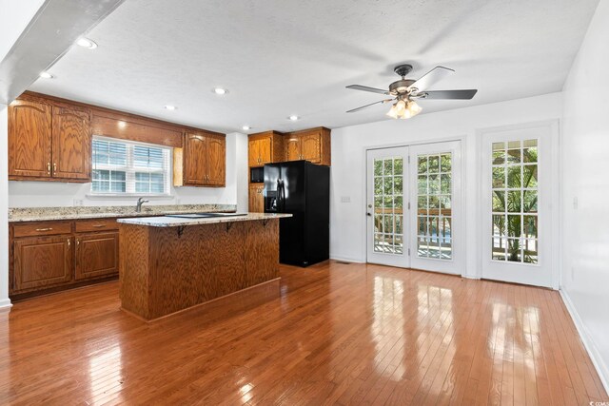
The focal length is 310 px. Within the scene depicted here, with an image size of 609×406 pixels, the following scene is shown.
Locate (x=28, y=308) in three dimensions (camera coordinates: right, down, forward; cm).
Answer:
(-286, 109, 316)

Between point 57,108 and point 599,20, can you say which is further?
point 57,108

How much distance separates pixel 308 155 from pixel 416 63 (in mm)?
2973

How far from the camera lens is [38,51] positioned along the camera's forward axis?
205 centimetres

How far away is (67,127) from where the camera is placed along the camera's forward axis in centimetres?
395

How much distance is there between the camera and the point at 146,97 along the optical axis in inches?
153

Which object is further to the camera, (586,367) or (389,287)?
(389,287)

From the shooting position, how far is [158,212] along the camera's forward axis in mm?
5004

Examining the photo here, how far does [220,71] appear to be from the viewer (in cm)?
312

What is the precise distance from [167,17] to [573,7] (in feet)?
9.21

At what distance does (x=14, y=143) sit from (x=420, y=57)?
4.49 meters

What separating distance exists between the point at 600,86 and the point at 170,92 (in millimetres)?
4014

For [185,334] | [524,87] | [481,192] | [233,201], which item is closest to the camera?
[185,334]

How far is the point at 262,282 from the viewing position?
4.04m

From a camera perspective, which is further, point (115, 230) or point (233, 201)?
point (233, 201)

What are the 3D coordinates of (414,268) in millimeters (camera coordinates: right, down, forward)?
(1756, 1049, 4887)

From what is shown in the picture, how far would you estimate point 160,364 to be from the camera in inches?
81.9

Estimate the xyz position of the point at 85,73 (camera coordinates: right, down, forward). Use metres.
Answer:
(-2.26, -1.33, 3.15)

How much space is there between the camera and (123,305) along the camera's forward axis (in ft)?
10.3

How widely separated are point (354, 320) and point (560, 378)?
146 centimetres

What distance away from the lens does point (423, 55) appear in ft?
9.06

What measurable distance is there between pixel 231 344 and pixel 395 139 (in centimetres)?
397

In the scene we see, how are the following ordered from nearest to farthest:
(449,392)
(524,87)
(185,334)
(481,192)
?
(449,392) → (185,334) → (524,87) → (481,192)
